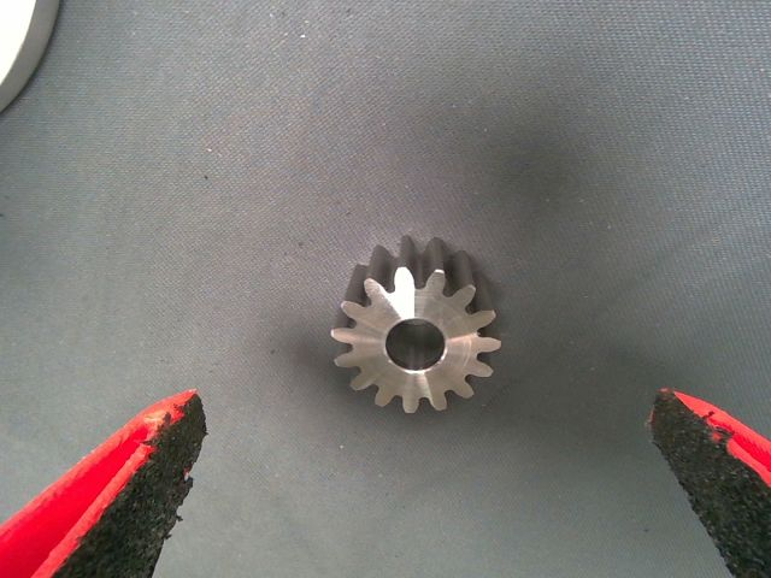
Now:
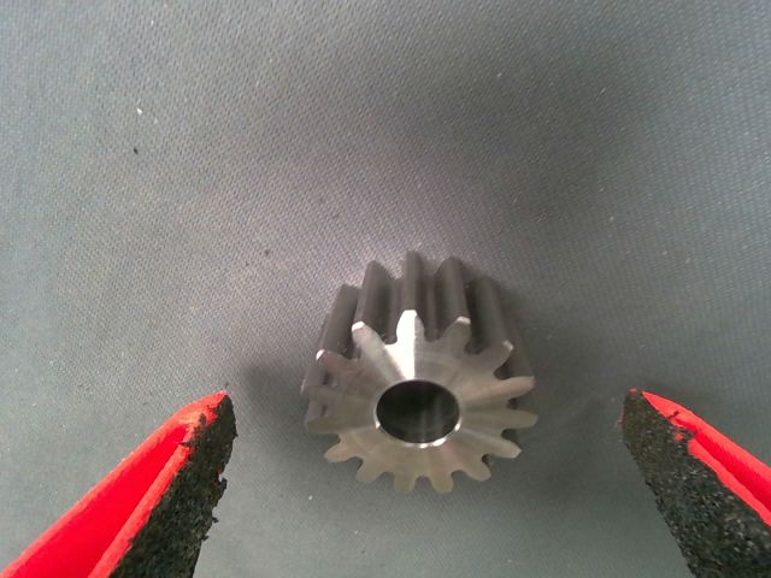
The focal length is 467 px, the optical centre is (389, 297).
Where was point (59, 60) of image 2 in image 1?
[156, 120]
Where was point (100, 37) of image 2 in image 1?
[184, 103]
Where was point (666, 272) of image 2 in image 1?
[595, 237]
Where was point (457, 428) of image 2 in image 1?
[444, 354]
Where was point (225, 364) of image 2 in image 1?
[272, 334]
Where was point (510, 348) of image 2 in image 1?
[474, 289]
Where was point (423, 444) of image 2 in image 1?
[421, 371]
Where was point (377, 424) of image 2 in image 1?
[387, 356]
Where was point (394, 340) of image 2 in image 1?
[393, 289]
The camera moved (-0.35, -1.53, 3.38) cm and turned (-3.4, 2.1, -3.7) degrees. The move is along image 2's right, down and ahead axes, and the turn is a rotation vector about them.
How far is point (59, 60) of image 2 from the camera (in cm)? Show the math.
In image 1: (156, 120)
Lens distortion: small
With the camera's turn undone = (156, 120) rotated by (3.4, -2.1, 3.7) degrees = (141, 68)
Parallax in x = 141 - 59 = 82 px
Pixels from centre = 141 - 389 = -248 px
Depth = (focal length * move right - pixels from centre * move ahead) / parallax = (467 * (-0.35) - (-248) * 3.38) / 82 = (-163.45 - (-838.24)) / 82 = 674.79 / 82 = 8.2 cm
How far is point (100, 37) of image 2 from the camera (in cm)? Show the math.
In image 1: (184, 103)
Lens distortion: small
With the camera's turn undone = (184, 103) rotated by (3.4, -2.1, 3.7) degrees = (172, 52)
Parallax in x = 172 - 100 = 72 px
Pixels from centre = 172 - 389 = -217 px
Depth = (focal length * move right - pixels from centre * move ahead) / parallax = (467 * (-0.35) - (-217) * 3.38) / 72 = (-163.45 - (-733.46)) / 72 = 570.01 / 72 = 7.9 cm
